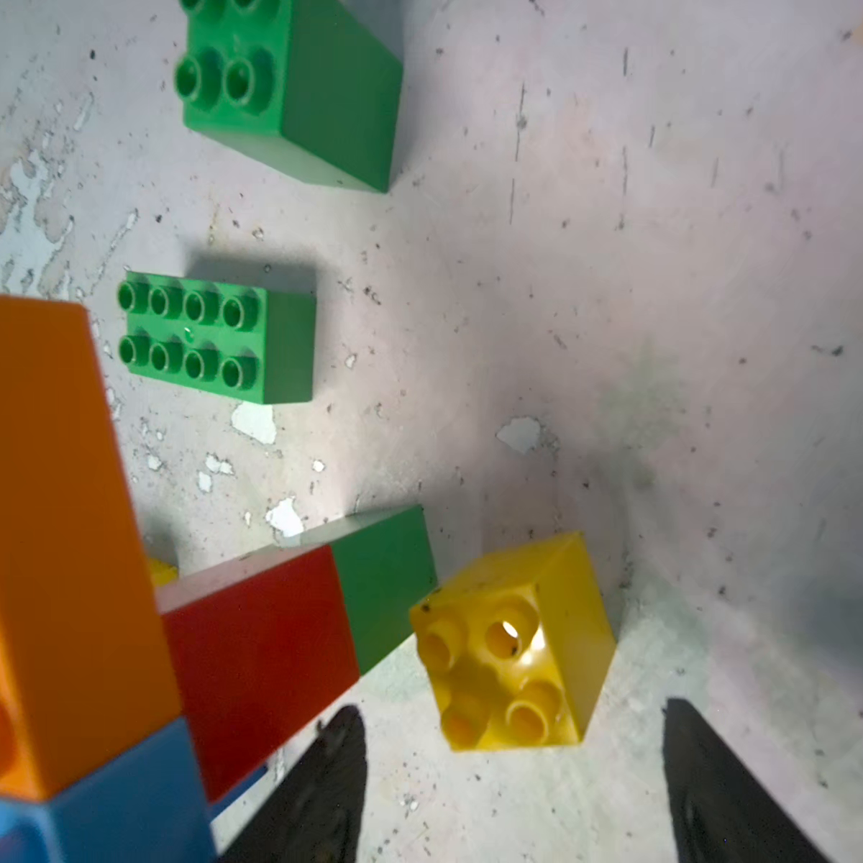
Q: Alignment to the yellow square brick at (515, 649), two components please: lateral and vertical.
A: Right 2 mm, then up 10 mm.
Q: In the approach direction, what's the distance between the fingertips and the yellow square brick at (515, 649)?
A: About 8 mm.
